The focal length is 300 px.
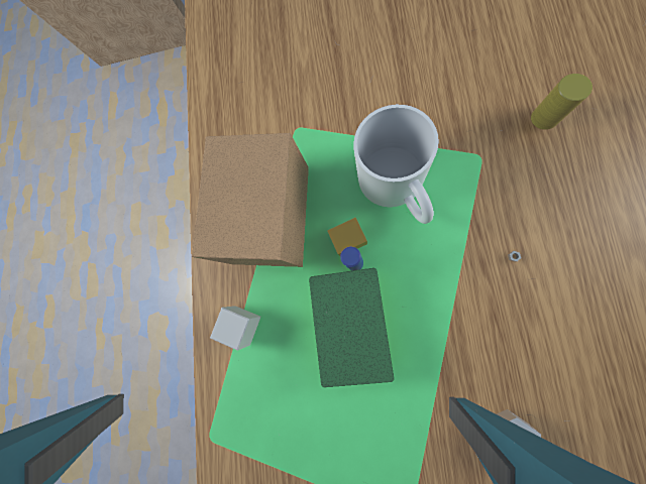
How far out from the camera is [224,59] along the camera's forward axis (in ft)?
1.355

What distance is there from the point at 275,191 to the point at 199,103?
23.0 centimetres

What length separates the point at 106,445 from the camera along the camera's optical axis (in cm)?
110.5

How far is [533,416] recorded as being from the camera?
0.285m

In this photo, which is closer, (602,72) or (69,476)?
(602,72)

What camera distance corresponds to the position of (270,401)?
12.94 inches

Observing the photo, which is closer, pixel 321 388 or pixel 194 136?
pixel 321 388

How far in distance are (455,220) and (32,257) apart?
1.714m

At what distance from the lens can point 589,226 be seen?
303 millimetres

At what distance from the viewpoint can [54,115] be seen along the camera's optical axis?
1.410 m

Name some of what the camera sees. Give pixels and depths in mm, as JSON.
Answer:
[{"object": "cube", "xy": [235, 327], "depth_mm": 313}, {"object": "nut", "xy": [516, 253], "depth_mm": 307}, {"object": "box", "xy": [251, 201], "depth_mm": 280}, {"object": "block", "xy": [347, 236], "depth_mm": 322}, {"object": "mug", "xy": [397, 155], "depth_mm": 345}, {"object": "cylinder", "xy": [351, 258], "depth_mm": 273}]

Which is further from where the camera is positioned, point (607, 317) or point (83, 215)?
point (83, 215)

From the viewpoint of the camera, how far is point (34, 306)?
1.256 meters

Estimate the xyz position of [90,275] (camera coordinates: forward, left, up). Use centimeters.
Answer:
(123.4, 96.3, -14.0)

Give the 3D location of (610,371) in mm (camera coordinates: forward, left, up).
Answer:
(281, -270, -122)

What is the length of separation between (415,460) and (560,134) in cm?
37.3

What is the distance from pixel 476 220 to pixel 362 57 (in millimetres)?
246

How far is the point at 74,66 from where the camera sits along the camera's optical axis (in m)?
1.438
